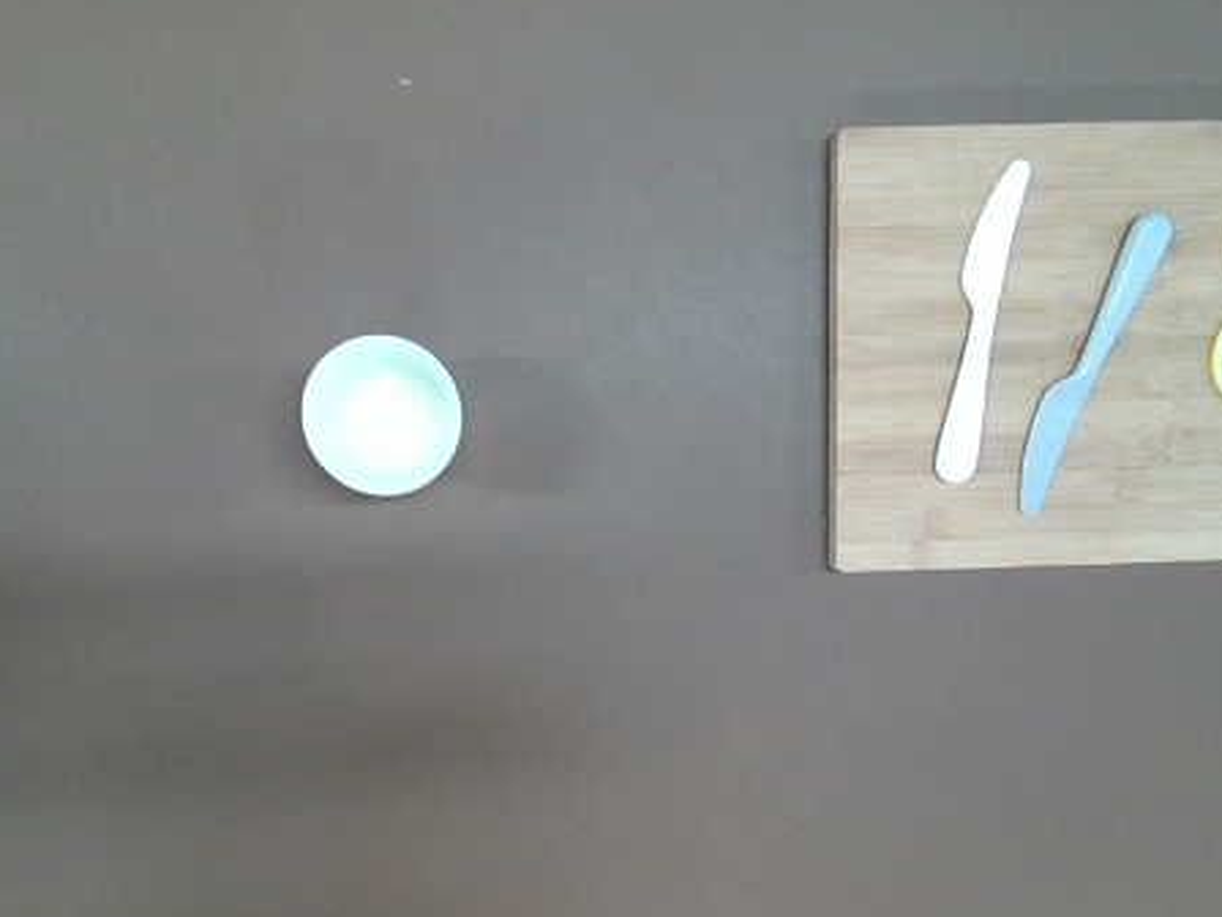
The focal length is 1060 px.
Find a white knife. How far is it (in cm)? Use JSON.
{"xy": [988, 244], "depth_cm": 56.3}
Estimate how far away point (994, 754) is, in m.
0.624
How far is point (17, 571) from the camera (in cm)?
59.0
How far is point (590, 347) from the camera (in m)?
0.581
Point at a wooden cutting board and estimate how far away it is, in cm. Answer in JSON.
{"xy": [1171, 476], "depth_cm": 59.3}
